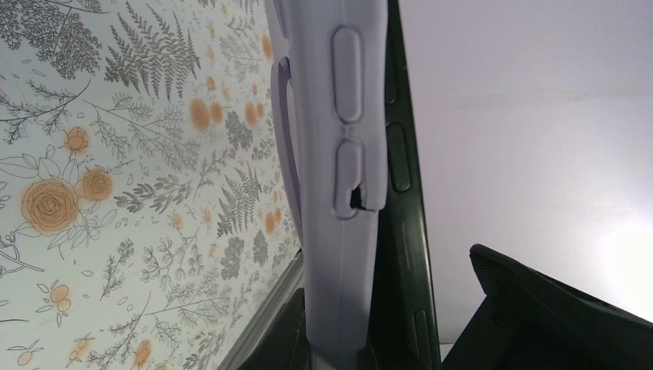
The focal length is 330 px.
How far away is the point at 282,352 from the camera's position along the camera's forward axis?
67 millimetres

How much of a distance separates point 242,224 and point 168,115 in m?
0.205

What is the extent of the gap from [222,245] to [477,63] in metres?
0.581

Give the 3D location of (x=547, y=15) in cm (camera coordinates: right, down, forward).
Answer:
(40.7, -31.1, 61.0)

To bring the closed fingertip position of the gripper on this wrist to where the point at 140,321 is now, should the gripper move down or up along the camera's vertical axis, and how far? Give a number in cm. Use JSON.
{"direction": "down", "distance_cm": 9.6}

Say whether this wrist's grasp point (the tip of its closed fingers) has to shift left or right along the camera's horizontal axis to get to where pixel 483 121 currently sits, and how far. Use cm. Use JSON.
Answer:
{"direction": "right", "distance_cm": 31.7}

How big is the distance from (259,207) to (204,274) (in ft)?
0.579

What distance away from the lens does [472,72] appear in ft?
2.171

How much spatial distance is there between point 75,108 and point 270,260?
0.406 meters

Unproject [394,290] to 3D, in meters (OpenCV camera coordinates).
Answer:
(0.014, 0.023, 0.071)

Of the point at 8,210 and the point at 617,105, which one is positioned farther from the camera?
the point at 617,105

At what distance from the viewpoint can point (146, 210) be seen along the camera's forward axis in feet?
1.087

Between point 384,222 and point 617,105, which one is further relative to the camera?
point 617,105

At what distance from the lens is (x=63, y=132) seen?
255 millimetres

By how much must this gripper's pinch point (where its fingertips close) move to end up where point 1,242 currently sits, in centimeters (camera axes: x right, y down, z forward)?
(-21.2, 0.3, 11.8)

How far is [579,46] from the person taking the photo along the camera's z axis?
2.006 feet

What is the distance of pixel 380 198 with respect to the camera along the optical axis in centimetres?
6.1

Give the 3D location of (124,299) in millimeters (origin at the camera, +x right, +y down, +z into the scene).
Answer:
(-184, 104, 298)

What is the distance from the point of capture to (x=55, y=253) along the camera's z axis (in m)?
0.244

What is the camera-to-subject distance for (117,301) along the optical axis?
291mm

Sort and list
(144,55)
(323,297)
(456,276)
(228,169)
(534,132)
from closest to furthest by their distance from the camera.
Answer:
(323,297)
(144,55)
(228,169)
(534,132)
(456,276)

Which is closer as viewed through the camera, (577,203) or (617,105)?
(617,105)

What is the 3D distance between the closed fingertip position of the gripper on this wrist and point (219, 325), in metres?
0.402

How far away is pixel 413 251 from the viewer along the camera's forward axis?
69mm

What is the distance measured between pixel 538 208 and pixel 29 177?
0.809 meters

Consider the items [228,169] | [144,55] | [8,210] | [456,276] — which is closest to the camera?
[8,210]

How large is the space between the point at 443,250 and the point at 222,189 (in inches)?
21.28
